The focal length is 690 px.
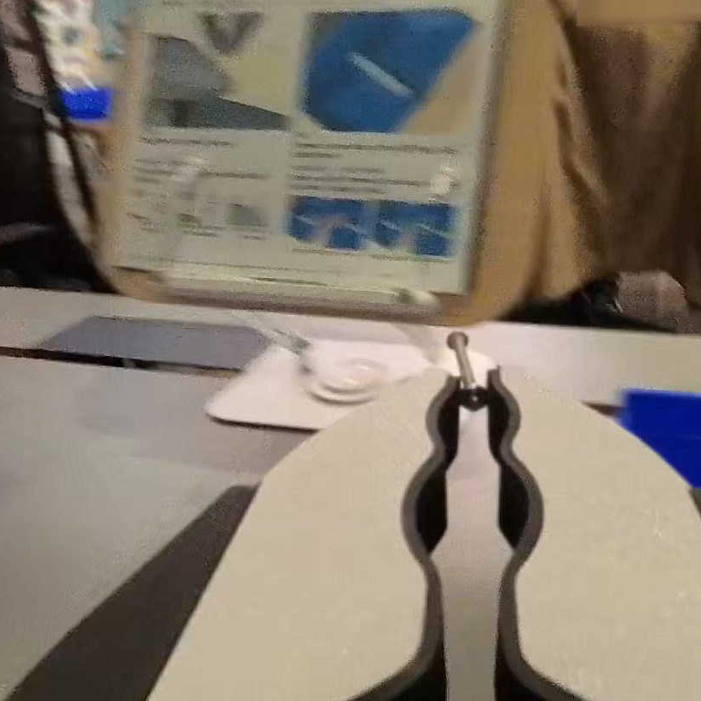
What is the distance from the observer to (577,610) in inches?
2.78

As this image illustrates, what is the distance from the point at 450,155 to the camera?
48.0 centimetres

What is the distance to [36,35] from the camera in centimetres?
130.4

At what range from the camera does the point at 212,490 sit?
0.523 metres

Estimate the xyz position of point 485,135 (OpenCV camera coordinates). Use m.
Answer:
(0.096, -0.141, 0.472)

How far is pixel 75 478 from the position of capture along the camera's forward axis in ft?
1.852

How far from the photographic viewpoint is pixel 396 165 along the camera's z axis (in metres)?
0.495

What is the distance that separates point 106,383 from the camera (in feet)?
2.344

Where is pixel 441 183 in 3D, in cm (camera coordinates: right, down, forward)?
(6.8, -11.1, 48.0)

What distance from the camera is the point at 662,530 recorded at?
0.262 feet

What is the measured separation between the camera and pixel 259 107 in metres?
0.544

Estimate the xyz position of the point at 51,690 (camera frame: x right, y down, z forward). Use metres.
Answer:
(-0.028, 0.034, 0.071)
